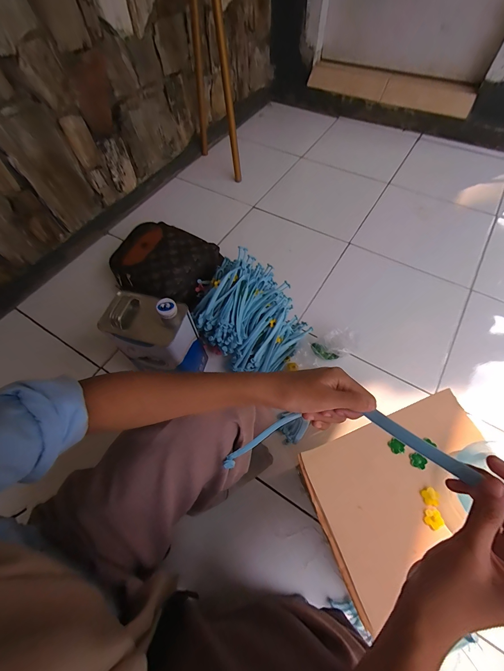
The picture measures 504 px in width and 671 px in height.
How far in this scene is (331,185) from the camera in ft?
3.602

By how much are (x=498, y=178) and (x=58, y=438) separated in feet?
5.004

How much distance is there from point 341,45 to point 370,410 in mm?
1651

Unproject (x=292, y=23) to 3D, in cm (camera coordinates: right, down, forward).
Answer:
(17.7, -136.8, 124.9)

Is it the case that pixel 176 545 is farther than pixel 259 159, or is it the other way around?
pixel 259 159

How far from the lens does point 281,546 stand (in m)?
0.573

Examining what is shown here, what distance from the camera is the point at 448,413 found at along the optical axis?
1.471ft

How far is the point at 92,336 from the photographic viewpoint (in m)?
0.851

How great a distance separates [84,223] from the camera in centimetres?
93.6

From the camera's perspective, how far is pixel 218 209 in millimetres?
1000

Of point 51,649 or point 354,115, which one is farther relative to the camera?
point 354,115

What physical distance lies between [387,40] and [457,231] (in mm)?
875

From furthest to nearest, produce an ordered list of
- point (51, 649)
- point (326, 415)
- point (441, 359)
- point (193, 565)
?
point (441, 359), point (193, 565), point (326, 415), point (51, 649)

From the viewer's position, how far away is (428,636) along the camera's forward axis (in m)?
0.188

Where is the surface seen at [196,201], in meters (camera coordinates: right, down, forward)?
(-0.191, -0.458, 0.973)

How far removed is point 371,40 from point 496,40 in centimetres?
44.8

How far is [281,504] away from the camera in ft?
1.987

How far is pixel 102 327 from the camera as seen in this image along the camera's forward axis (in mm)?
563

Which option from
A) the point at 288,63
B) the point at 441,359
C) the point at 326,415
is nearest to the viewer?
the point at 326,415

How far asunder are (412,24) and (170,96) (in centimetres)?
97.4

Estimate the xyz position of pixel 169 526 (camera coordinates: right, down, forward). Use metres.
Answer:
(-0.101, 0.235, 0.350)

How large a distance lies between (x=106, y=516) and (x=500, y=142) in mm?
1729
